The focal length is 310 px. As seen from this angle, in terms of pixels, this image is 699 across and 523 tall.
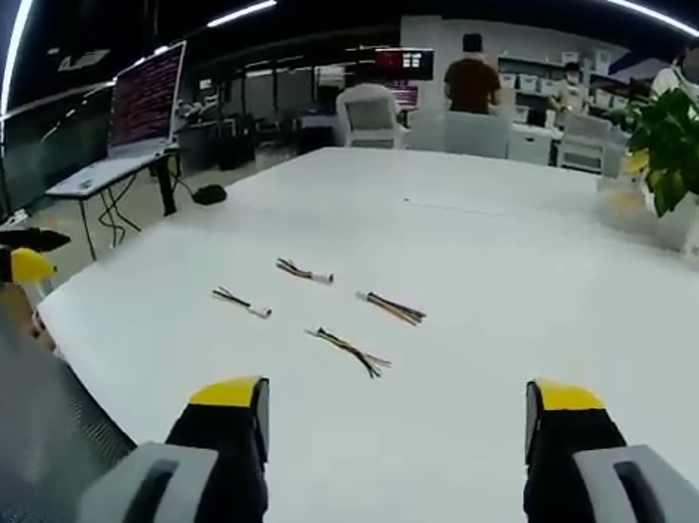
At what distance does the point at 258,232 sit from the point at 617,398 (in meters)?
0.546

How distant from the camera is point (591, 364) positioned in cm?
21.8

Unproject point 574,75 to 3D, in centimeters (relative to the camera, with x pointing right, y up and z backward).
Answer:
(298.0, 255.4, -287.7)

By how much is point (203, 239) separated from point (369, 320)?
1.179ft

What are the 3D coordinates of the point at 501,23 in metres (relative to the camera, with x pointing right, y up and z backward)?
(2.439, 4.067, -3.703)

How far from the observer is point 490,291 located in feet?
1.114

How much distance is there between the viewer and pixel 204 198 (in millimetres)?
688

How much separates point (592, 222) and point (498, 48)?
528.6 cm

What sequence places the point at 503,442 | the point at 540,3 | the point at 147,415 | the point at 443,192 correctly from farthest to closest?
the point at 540,3, the point at 443,192, the point at 147,415, the point at 503,442

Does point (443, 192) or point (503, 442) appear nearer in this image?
point (503, 442)

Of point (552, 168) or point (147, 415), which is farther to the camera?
point (552, 168)

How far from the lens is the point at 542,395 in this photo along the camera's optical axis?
81 millimetres

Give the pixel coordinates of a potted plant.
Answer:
[698, 161]

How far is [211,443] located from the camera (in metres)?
0.069

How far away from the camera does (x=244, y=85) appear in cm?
471.2

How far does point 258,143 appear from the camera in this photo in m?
4.984

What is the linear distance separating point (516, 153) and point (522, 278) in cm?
274.4

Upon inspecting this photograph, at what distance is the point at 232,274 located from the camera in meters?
0.409
